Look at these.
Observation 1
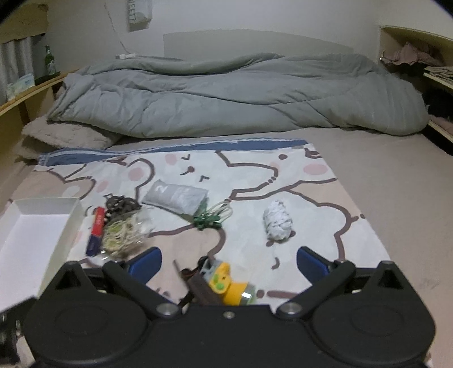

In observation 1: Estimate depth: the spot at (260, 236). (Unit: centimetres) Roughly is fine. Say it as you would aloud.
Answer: thirty-seven centimetres
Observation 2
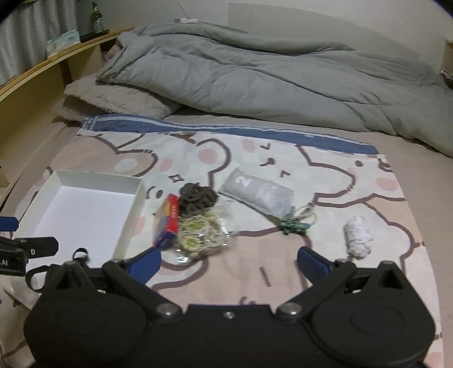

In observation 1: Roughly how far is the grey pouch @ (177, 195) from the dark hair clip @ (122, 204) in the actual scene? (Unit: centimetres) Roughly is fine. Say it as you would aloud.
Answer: twelve centimetres
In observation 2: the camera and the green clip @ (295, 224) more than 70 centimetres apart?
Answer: no
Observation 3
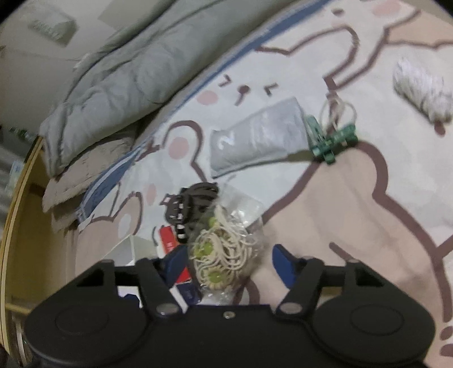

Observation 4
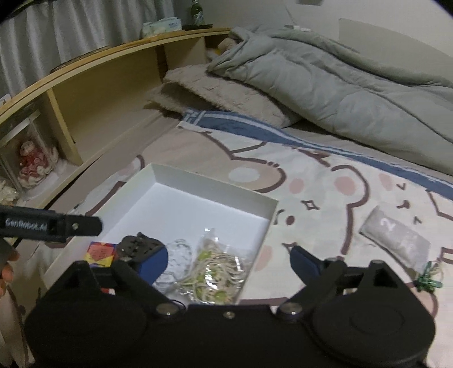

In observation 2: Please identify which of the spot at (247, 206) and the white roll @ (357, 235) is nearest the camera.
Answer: the white roll @ (357, 235)
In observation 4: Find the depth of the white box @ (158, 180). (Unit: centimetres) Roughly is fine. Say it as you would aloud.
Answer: forty-four centimetres
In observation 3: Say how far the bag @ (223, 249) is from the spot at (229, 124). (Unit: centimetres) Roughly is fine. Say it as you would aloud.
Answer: nineteen centimetres
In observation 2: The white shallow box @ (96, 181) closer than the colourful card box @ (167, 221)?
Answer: no
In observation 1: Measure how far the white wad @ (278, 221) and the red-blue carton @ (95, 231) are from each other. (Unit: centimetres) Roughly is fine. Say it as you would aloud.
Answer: thirty-three centimetres
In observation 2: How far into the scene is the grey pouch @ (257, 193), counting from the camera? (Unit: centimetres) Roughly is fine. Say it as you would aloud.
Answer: forty centimetres
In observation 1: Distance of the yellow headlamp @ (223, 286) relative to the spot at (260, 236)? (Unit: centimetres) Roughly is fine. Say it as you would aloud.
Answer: fourteen centimetres
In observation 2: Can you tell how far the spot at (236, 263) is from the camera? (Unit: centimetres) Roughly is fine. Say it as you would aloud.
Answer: thirty-three centimetres
